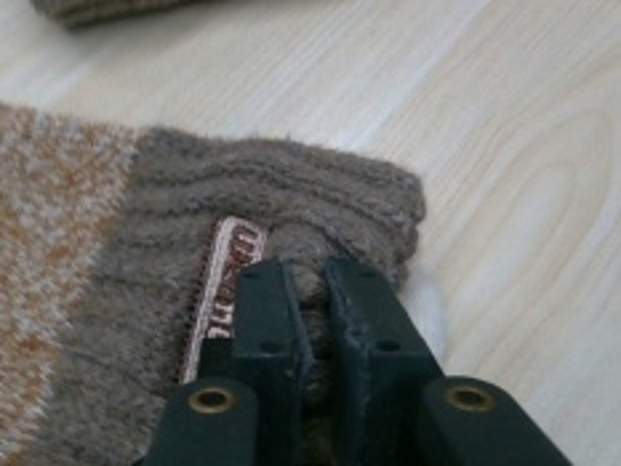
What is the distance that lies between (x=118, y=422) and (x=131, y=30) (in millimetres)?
133

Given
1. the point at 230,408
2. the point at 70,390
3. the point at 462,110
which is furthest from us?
the point at 462,110

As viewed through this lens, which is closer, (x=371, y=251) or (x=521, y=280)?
(x=371, y=251)

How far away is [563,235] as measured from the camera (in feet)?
0.515

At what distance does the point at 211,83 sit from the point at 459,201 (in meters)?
0.079

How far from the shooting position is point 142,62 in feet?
0.578

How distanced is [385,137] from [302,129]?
0.077 ft

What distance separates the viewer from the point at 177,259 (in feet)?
0.352

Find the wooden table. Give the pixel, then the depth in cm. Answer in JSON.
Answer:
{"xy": [577, 187], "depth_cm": 16.4}

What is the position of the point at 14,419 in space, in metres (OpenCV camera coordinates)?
(-0.049, 0.031, 0.090)

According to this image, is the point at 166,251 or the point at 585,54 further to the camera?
the point at 585,54

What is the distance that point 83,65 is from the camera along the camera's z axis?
0.572ft

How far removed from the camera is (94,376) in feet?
0.311

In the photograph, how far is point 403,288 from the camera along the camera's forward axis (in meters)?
0.146

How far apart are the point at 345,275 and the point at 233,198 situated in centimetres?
3.0

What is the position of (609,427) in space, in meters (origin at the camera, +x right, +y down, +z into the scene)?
(0.067, 0.044, 0.134)

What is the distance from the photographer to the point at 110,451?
90mm

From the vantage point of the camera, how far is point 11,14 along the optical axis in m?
0.183
